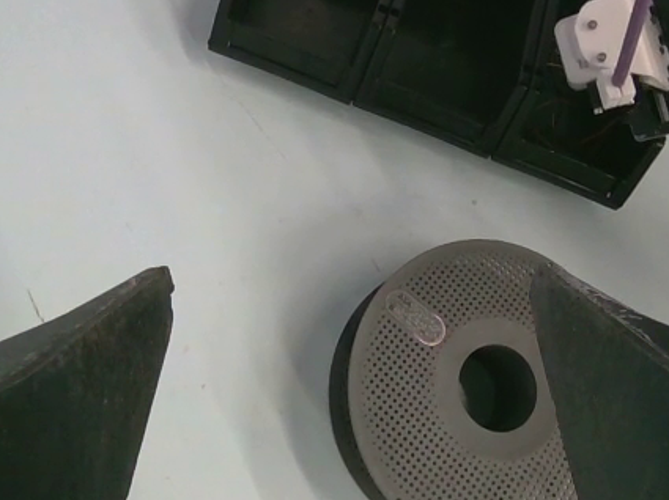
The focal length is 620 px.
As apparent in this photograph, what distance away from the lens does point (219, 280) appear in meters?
0.451

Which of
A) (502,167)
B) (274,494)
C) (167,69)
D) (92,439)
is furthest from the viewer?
(502,167)

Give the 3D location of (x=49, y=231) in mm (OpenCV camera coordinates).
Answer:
(-199, -13, 436)

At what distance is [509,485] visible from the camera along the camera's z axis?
1.267 ft

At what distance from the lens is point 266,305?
17.83 inches

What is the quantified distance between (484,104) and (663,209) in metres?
0.195

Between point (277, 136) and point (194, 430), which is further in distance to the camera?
point (277, 136)

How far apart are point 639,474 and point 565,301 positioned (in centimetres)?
3.9

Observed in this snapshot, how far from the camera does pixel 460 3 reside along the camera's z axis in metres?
0.564

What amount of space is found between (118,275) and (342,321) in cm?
16.2

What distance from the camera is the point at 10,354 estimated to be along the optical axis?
95 mm

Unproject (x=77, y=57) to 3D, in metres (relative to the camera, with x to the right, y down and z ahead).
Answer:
(-0.200, -0.151, 0.476)

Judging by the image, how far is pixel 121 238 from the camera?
0.445 meters

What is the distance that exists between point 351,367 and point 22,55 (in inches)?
13.49

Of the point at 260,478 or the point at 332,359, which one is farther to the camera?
the point at 332,359

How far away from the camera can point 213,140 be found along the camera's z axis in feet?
1.573

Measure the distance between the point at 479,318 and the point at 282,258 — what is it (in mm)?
151

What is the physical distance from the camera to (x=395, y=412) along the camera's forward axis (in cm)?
38.5

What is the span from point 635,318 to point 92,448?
9.7 cm

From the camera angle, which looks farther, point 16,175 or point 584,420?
point 16,175

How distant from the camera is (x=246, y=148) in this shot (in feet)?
1.586

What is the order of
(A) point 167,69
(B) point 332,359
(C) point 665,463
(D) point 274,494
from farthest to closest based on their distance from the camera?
1. (A) point 167,69
2. (B) point 332,359
3. (D) point 274,494
4. (C) point 665,463

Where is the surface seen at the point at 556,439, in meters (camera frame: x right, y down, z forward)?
(0.143, 0.122, 0.399)
